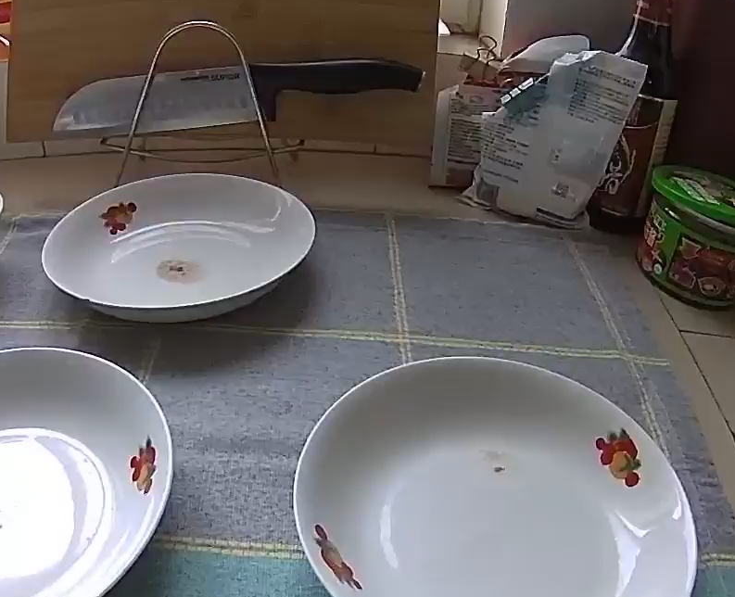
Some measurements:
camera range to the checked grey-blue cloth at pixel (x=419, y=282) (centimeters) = 46.9
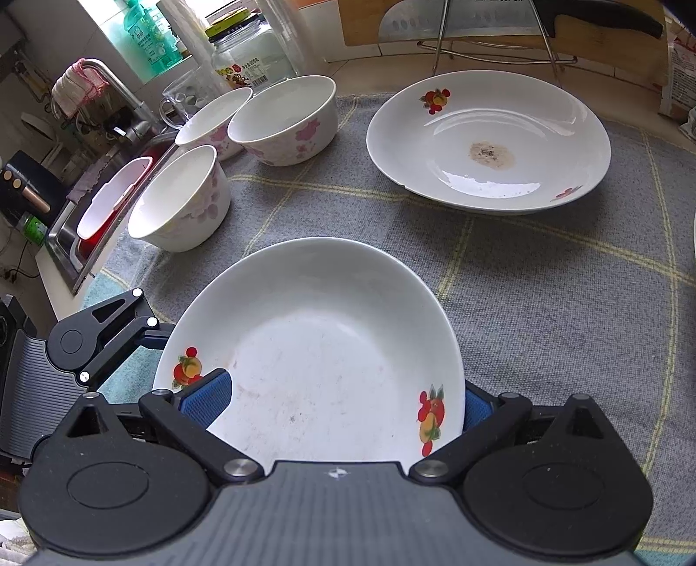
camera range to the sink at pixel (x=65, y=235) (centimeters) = 69.2
